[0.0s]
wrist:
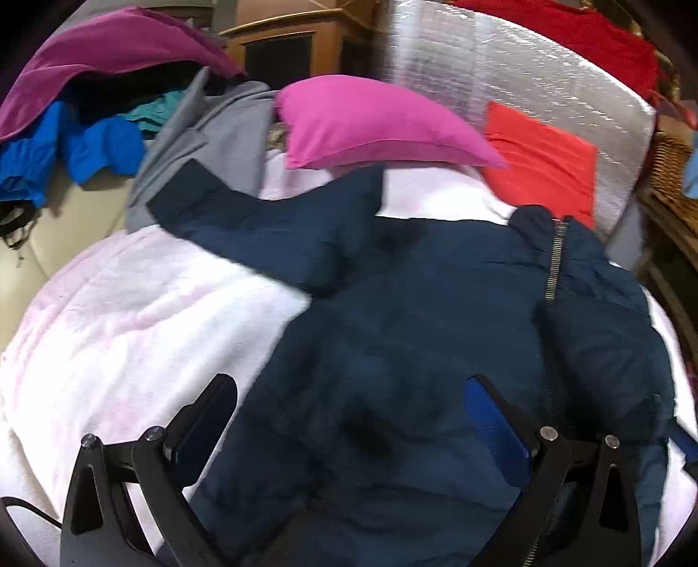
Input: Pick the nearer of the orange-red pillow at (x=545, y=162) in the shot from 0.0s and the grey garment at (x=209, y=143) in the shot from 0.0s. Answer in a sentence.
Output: I'd say the grey garment.
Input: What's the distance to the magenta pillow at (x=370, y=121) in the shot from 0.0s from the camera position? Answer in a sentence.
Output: Its depth is about 32.2 cm.
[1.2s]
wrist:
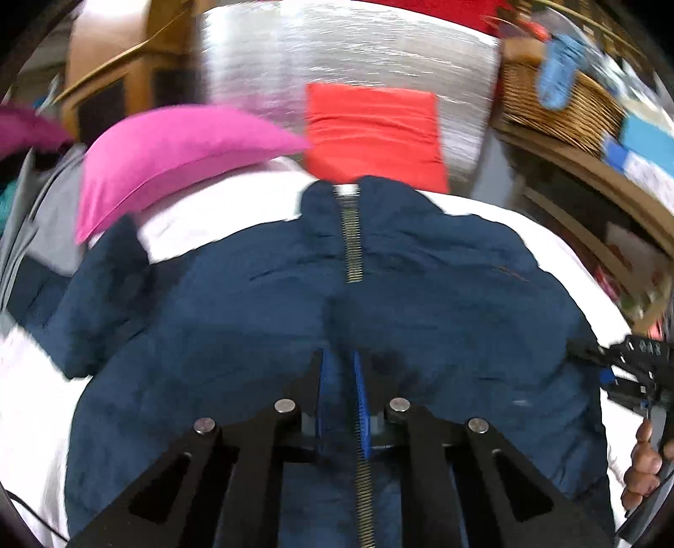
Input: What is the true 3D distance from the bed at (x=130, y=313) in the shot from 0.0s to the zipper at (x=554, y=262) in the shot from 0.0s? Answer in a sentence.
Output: It's about 47.5 cm.
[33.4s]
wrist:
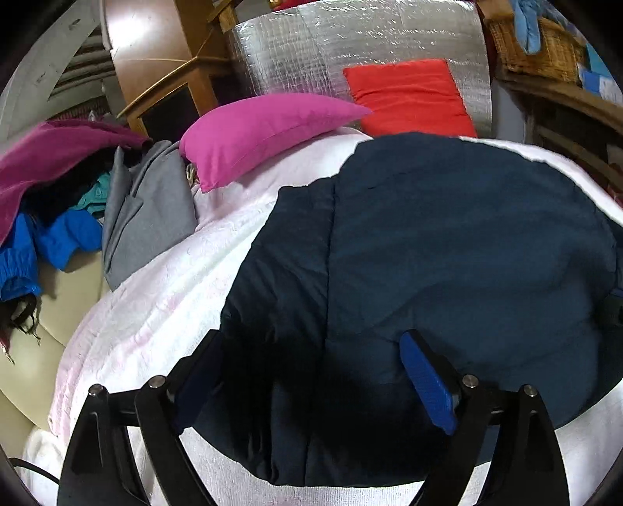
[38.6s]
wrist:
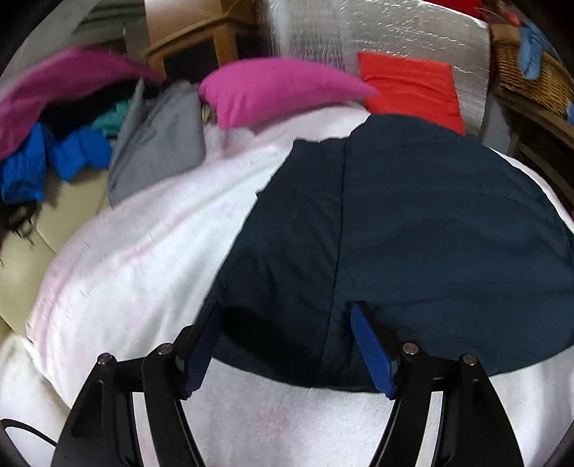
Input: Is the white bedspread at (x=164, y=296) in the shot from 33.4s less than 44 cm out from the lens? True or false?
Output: true
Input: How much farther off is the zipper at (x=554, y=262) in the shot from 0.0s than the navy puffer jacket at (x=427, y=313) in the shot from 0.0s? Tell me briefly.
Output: 4.0 cm farther.
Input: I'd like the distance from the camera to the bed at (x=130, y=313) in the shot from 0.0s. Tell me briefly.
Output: About 20.3 cm.
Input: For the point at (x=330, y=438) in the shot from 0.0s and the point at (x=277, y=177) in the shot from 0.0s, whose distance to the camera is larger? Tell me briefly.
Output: The point at (x=277, y=177) in the shot from 0.0s, by depth.
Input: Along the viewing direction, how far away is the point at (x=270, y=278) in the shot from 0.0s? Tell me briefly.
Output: 25.1 cm from the camera.
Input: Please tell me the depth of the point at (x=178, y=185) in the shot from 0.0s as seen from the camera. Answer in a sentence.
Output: I'd say 34.5 cm.
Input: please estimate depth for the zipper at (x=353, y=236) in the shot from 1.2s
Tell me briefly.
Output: About 23.4 cm from the camera.
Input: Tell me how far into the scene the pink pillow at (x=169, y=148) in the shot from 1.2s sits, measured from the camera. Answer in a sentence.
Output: The depth is 26.1 cm.
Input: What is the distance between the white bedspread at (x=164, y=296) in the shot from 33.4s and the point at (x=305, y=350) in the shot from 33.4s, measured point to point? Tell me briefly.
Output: 28.3 cm or so.
